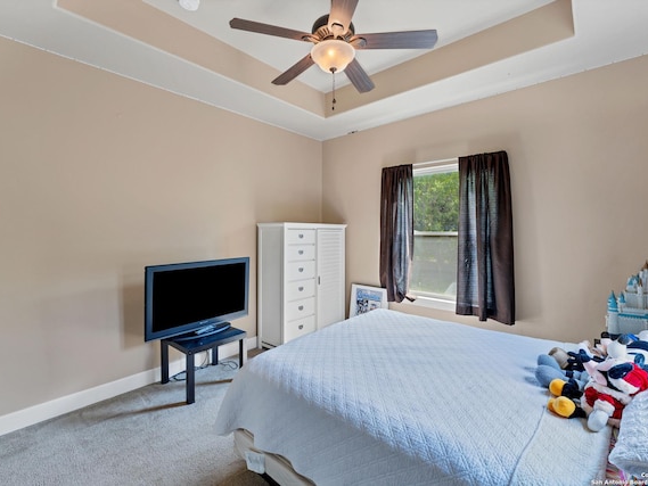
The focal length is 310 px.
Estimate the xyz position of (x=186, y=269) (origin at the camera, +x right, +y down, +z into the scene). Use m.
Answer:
(-1.17, 0.22, 2.65)

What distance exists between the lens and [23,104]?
2152 mm

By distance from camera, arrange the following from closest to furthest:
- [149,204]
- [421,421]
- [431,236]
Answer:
1. [421,421]
2. [149,204]
3. [431,236]

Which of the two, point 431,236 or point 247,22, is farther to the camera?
point 431,236

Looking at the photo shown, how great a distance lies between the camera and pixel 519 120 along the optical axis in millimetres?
2785

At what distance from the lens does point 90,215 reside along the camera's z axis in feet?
8.01

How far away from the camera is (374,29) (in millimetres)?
2436

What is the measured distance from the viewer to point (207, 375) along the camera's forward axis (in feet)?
9.54

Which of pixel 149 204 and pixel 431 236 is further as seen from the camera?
pixel 431 236

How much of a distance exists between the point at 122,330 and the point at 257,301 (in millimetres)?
1365

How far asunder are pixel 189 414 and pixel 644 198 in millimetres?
3706

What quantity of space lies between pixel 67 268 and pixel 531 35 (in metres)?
3.79

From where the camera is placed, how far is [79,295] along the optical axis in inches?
94.0

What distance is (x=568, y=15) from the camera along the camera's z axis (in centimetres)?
206

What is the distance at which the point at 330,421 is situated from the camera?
1.29 metres

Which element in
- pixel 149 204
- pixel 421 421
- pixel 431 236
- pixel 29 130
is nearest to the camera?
pixel 421 421

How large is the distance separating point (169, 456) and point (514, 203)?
10.8 feet

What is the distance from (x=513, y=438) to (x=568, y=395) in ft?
1.46

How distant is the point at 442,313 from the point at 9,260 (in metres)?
3.66

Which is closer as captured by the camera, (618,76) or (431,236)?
(618,76)

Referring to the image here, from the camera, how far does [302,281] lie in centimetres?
352

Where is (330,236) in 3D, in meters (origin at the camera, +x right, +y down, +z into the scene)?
(0.09, -0.09, 3.86)

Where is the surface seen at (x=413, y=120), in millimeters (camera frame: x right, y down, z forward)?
(1004, -1370, 3456)
